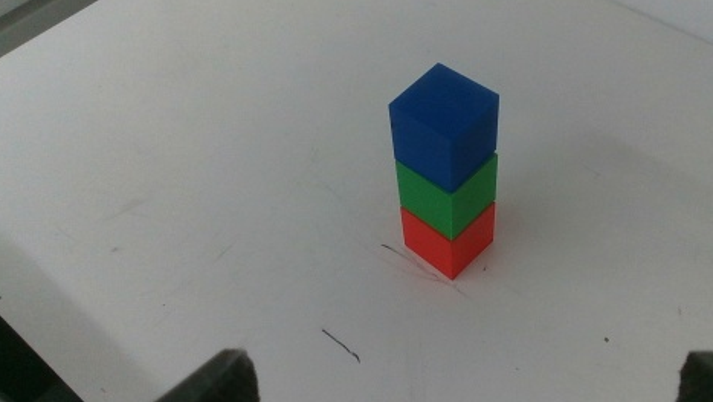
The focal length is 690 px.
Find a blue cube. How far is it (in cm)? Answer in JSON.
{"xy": [443, 112], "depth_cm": 41.5}
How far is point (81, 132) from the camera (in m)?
0.642
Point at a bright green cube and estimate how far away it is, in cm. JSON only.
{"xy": [448, 211], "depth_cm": 45.5}
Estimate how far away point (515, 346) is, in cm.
49.0
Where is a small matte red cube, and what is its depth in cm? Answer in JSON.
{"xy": [451, 256], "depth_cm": 49.7}
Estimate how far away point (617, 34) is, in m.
0.693
